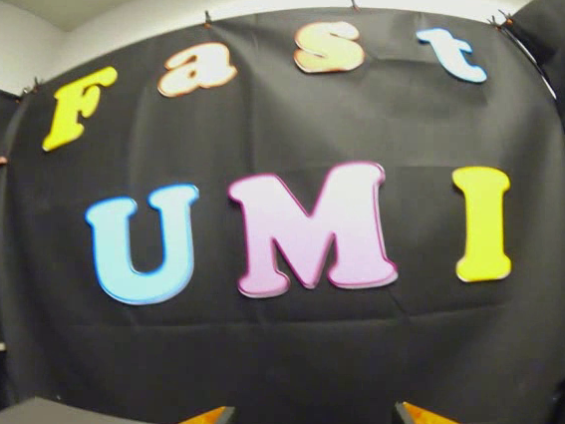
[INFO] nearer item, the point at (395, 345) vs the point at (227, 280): The point at (395, 345)
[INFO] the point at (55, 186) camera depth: 89.5 centimeters
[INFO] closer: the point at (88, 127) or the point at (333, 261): The point at (333, 261)
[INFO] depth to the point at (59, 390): 75.1 centimeters
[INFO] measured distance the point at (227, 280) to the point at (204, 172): 30.9 centimeters
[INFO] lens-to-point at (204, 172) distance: 79.3 centimeters
